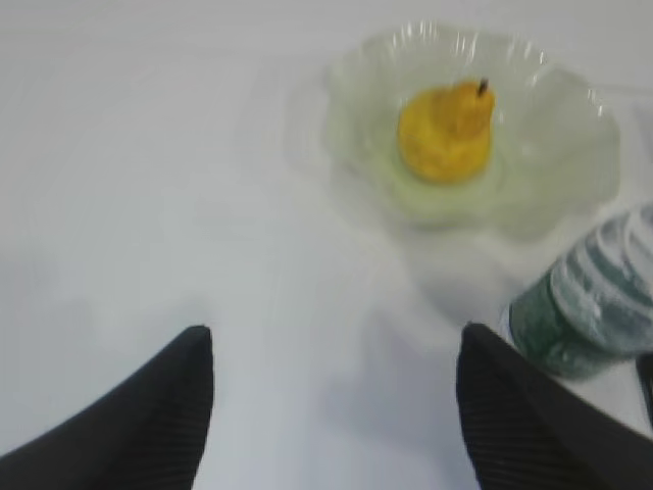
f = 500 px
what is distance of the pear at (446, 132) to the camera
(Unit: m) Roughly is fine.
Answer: 0.34m
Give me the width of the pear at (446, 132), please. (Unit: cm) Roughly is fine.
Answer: 7cm
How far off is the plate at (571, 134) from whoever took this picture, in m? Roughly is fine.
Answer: 0.39m
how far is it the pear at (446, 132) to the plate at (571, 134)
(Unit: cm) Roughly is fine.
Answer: 11cm
